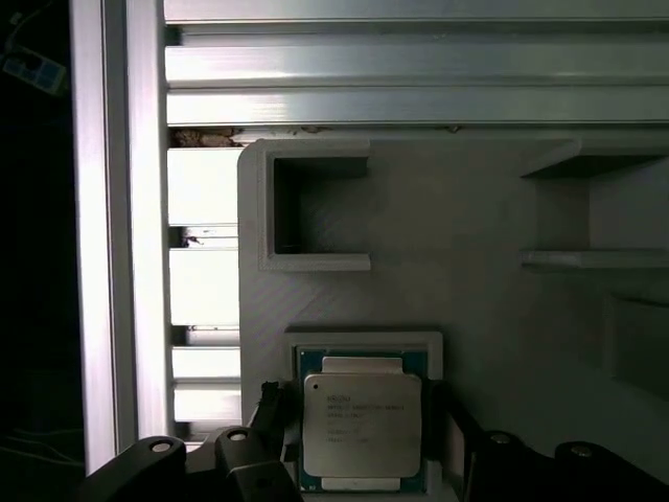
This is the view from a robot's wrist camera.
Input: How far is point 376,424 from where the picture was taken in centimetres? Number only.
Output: 14.5
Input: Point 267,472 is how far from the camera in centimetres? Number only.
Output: 8.5
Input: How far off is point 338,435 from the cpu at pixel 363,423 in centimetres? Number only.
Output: 1.0
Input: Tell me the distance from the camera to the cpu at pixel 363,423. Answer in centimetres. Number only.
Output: 14.6
